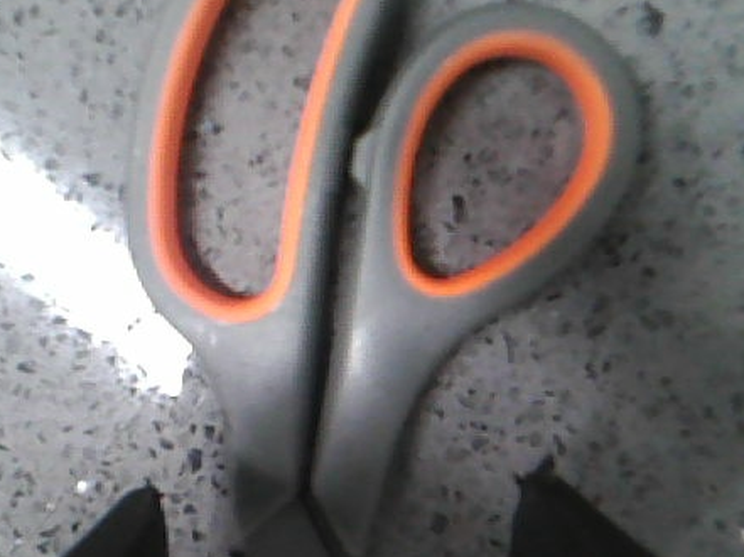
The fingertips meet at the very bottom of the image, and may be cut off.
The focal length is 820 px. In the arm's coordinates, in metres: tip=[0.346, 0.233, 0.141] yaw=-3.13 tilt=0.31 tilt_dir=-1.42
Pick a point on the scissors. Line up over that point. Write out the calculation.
Scissors: pixel (314, 416)
Where the gripper would land: (353, 507)
Gap right in the image ~ -0.006 m
Gap up in the image ~ 0.015 m
Image right, in the arm's axes = (cos(yaw), sin(yaw)) = (cos(-3.13), sin(-3.13)) = (-1.000, -0.012)
Image up, in the arm's axes = (-sin(yaw), cos(yaw)) = (0.012, -1.000)
Move = gap right * image right + gap up * image up = -0.006 * (-1.000, -0.012) + 0.015 * (0.012, -1.000) = (0.006, -0.015) m
Goal = tip + move = (0.346, 0.233) + (0.006, -0.015) = (0.352, 0.218) m
Length of the move = sqrt(0.006**2 + (-0.015)**2) = 0.016 m
Lined up before the move (within 0.02 m)? 0.016 < 0.02, so yes
